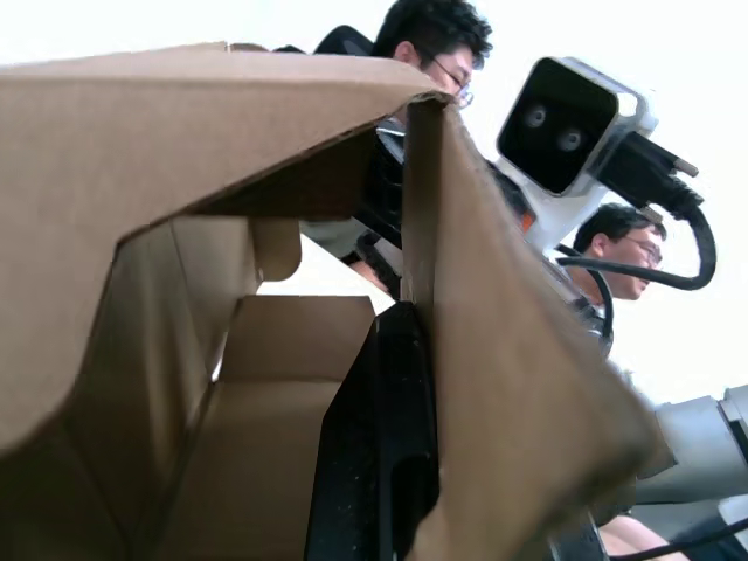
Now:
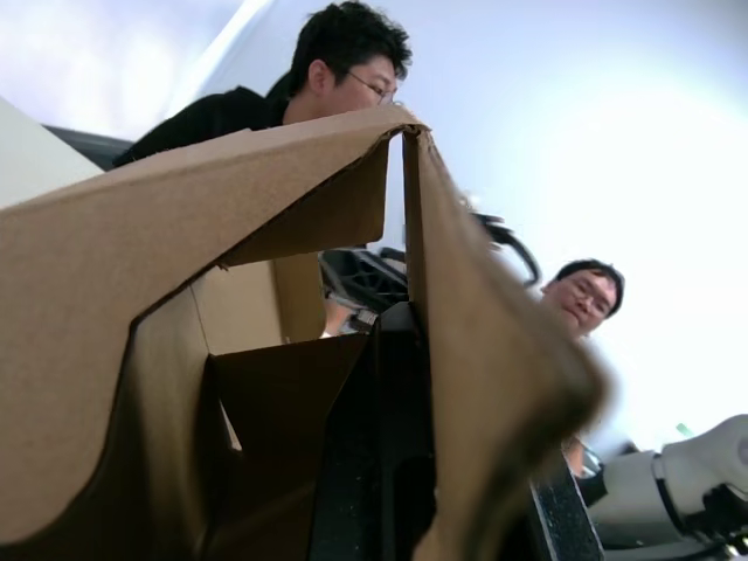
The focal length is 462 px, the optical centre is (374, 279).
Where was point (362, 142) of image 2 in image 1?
moved
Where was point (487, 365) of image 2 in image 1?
on the gripper
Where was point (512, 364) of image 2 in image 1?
on the gripper
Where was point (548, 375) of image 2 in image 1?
on the gripper
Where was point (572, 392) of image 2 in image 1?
on the gripper
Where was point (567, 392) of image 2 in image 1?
on the gripper
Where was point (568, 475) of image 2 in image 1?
on the gripper
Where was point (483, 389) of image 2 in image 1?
on the gripper
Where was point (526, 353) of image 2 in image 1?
on the gripper
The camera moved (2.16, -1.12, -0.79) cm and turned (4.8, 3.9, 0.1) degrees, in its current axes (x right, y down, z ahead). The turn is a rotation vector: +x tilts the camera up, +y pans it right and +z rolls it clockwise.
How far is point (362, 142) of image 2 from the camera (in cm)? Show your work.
Same point in image 1: it moved, so can't triangulate
Depth ≈ 6.0 cm
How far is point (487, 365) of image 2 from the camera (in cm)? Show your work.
Same point in image 1: it moves with the camera, so can't triangulate
Depth ≈ 5.5 cm
